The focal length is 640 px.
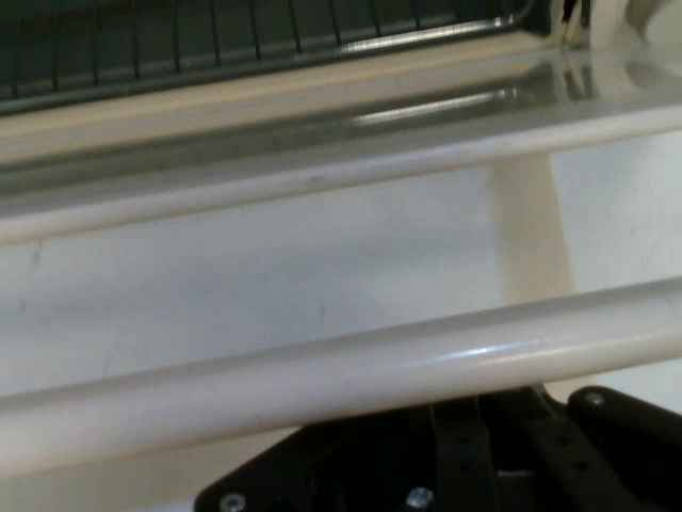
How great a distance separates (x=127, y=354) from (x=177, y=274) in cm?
5.2

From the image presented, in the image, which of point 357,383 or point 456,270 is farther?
point 456,270

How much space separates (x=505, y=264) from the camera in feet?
1.21

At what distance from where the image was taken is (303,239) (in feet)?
1.25

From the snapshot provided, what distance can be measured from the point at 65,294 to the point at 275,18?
212 millimetres

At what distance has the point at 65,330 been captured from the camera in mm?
369

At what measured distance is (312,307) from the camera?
36.3cm

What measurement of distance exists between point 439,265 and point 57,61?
0.879ft

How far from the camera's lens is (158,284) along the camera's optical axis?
0.37 m

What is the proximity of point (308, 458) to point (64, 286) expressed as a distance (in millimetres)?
306

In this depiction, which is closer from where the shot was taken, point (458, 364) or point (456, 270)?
point (458, 364)

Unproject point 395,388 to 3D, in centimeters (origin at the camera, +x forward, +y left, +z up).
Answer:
(12.0, -1.0, -2.5)

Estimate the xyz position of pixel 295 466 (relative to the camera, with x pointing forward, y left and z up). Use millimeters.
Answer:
(113, 8, -37)

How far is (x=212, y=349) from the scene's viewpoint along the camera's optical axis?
1.171 feet

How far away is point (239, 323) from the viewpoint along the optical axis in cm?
36.2

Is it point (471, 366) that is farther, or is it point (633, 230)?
point (633, 230)

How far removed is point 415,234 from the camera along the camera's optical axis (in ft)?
1.24

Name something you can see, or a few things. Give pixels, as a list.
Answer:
- handle bar [341,373]
